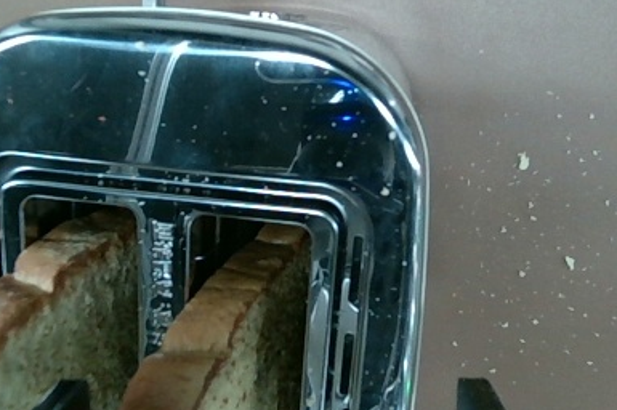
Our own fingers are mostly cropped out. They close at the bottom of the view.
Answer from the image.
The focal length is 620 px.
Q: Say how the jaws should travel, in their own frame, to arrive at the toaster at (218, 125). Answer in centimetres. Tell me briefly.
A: Move 1.6 cm left, 7.0 cm up and 1.3 cm forward.
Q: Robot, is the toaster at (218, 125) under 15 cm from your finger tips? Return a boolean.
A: true
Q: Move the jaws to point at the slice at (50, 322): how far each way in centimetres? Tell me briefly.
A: I'd say 6.4 cm left and 1.5 cm up.
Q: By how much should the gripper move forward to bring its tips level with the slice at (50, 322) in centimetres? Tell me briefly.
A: Around 1.1 cm forward.
